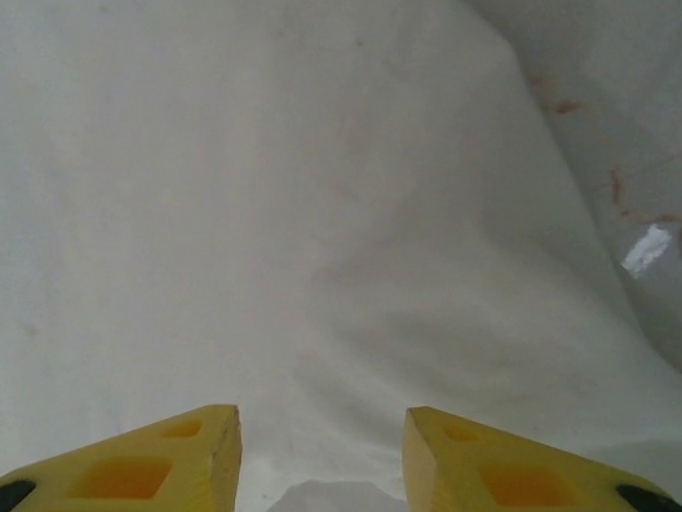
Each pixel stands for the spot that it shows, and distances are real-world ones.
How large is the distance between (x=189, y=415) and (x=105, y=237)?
11.7 centimetres

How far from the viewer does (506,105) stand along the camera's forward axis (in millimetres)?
124

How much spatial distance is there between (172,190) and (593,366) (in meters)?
0.136

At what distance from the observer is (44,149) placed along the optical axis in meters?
0.171

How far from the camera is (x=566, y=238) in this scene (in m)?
0.134

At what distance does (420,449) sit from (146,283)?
0.432 ft

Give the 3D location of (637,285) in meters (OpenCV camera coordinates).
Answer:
(0.076, 0.007, 0.133)

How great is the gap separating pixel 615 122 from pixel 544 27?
2.7 centimetres

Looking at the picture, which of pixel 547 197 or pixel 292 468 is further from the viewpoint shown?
pixel 292 468

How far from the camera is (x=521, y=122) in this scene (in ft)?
0.410

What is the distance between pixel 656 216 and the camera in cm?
12.5

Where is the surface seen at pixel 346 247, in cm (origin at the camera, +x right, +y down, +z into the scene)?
(0.2, -0.3, 15.3)

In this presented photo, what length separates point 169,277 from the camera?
0.178 m

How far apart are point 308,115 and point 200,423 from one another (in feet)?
0.289

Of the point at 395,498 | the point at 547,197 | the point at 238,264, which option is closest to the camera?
the point at 547,197

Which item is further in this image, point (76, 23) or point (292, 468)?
point (292, 468)

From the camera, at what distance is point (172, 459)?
7.1 cm

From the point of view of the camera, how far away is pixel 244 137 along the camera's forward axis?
14.7 cm

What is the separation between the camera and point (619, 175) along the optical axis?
0.124 meters

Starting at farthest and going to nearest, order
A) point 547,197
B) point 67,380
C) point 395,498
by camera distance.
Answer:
1. point 67,380
2. point 395,498
3. point 547,197

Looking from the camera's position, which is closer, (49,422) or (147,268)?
(147,268)

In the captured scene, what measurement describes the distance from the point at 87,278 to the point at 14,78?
0.245 ft

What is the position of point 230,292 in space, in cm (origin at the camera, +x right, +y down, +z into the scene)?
(-3.8, 1.3, 17.3)
